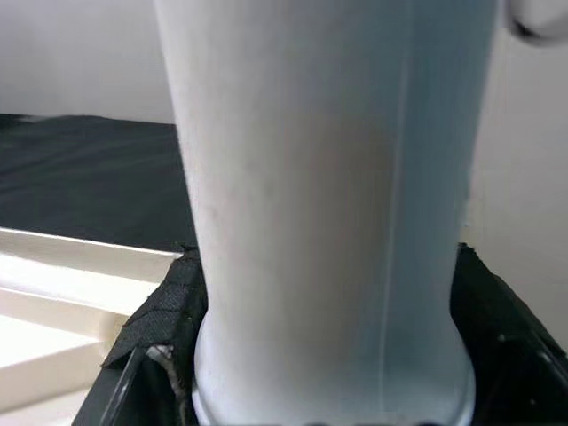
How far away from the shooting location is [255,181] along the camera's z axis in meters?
0.053

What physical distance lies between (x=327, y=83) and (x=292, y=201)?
17 mm

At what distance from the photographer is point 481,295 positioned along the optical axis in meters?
0.069

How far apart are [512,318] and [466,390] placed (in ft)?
0.050

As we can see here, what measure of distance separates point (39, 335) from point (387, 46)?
0.251m

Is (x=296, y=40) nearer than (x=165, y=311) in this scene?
Yes

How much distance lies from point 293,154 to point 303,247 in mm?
14

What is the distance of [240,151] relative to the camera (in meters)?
0.052

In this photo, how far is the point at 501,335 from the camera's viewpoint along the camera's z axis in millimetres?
62

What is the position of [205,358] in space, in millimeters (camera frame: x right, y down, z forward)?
(-14, 25, 64)

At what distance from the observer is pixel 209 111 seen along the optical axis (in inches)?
2.04

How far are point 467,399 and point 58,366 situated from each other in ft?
0.659

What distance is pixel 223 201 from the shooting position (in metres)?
0.056

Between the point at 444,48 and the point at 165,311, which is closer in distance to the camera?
the point at 444,48

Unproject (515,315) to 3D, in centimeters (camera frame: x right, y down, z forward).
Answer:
(4.1, 1.8, 6.5)

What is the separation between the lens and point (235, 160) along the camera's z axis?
0.173ft

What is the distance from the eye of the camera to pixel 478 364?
0.065 meters

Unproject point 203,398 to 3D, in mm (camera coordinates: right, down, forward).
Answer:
(-14, 32, 63)

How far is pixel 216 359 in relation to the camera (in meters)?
0.062

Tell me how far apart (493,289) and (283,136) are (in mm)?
52
